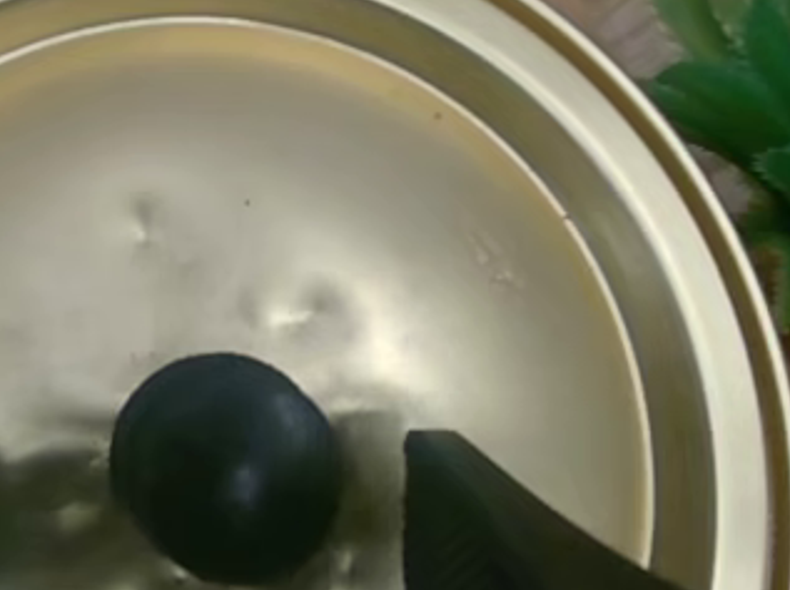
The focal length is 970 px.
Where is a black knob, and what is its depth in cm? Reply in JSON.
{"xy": [225, 454], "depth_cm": 11.5}
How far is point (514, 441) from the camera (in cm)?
14.0
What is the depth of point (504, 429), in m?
0.14
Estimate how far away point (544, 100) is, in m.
0.15
